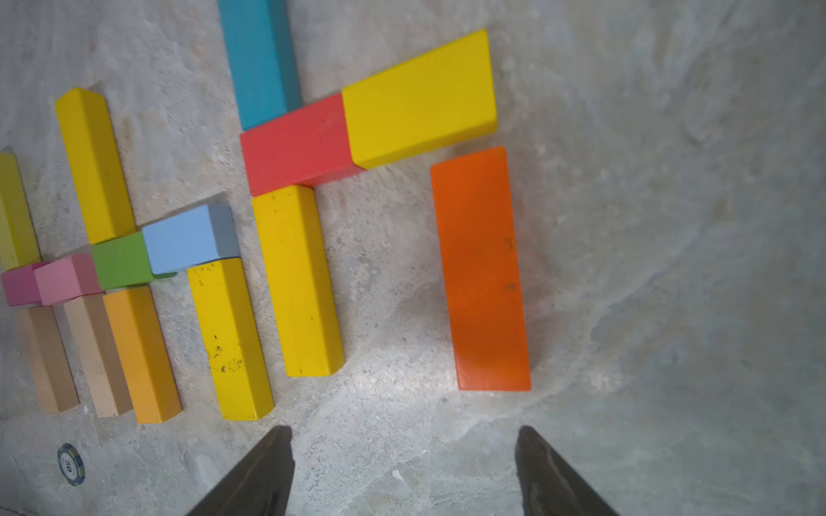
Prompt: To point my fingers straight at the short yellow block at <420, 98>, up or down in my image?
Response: up

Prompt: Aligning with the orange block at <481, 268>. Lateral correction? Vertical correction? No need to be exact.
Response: 31 mm to the right, 39 mm up

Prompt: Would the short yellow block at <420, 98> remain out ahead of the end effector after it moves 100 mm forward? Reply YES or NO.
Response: NO

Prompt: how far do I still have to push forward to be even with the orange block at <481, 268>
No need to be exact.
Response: 40 mm

